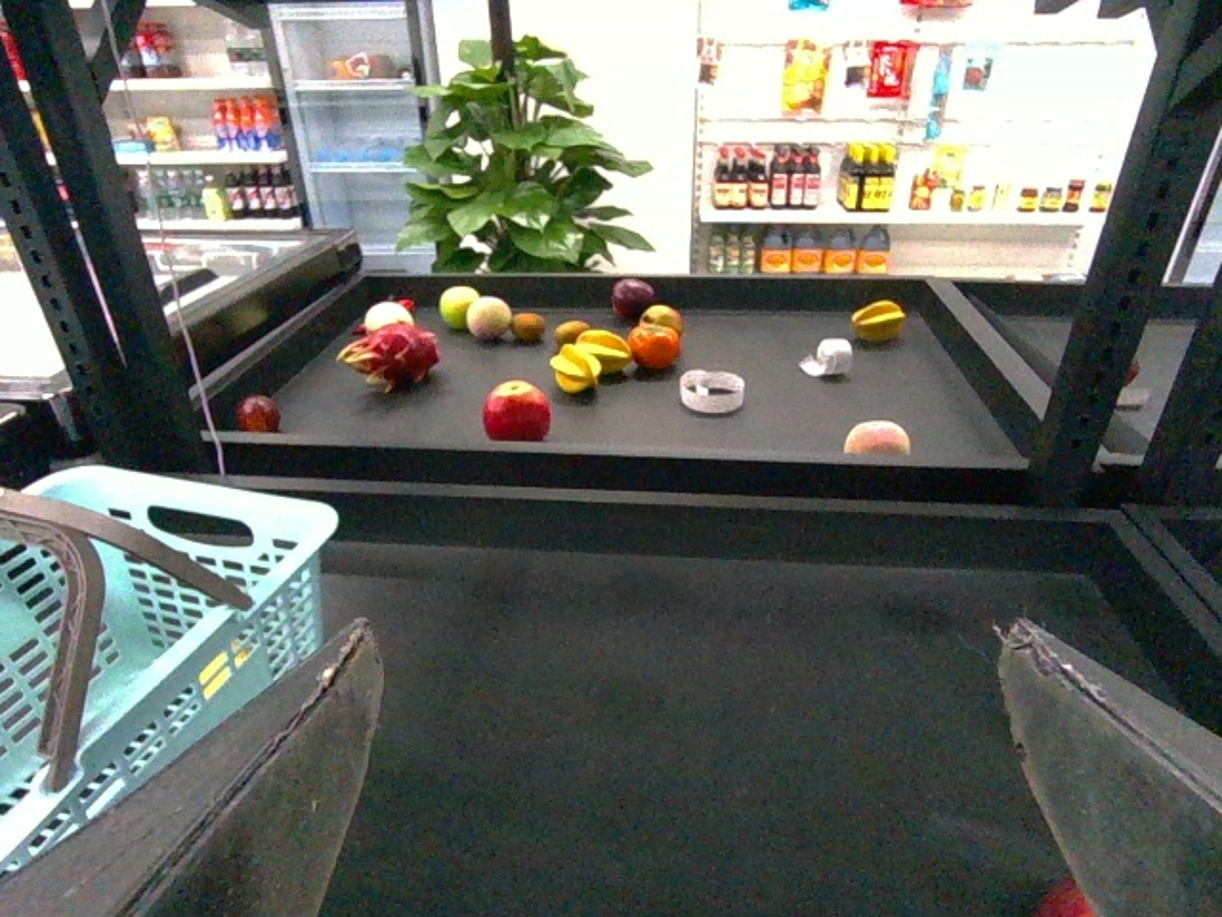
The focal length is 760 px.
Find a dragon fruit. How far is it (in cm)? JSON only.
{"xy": [392, 354], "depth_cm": 120.4}
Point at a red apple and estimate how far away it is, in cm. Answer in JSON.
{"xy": [516, 405], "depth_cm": 103.2}
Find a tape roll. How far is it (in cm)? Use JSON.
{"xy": [711, 392], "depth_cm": 116.9}
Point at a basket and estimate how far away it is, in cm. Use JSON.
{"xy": [180, 658], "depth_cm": 44.5}
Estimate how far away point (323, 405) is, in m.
1.188
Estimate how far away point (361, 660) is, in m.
0.091
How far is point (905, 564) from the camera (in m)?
0.805
